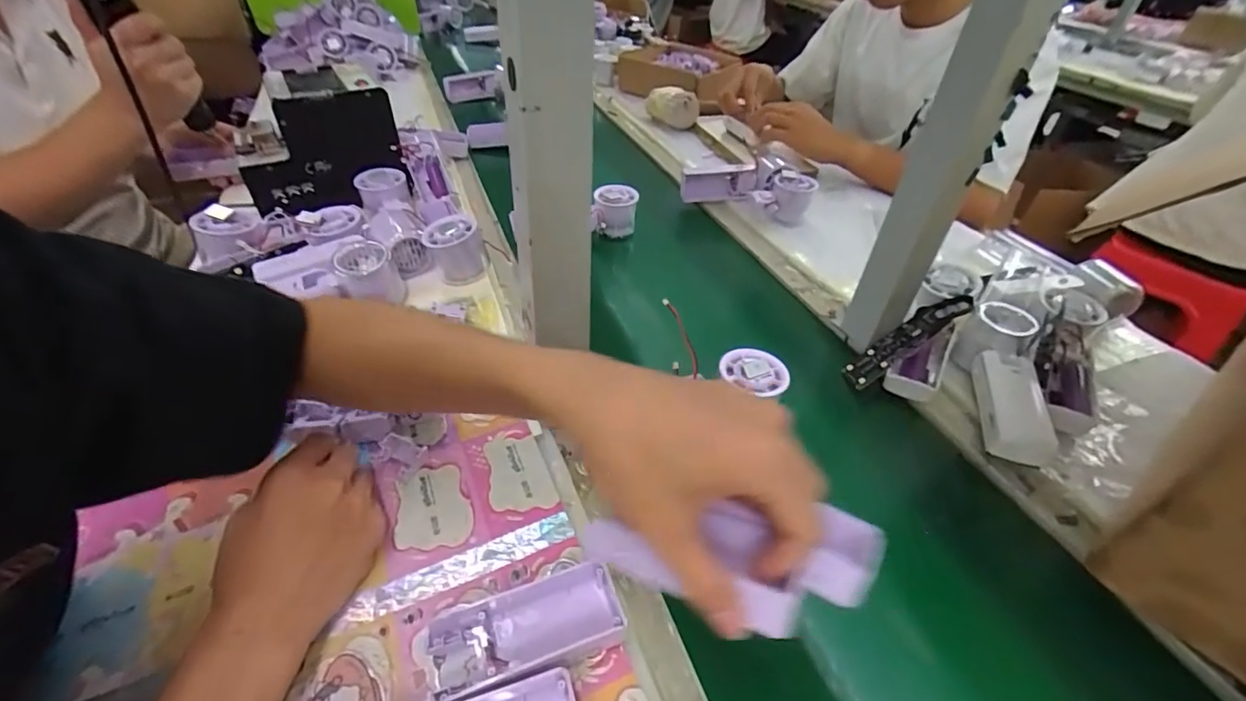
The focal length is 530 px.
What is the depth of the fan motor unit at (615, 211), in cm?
69.5
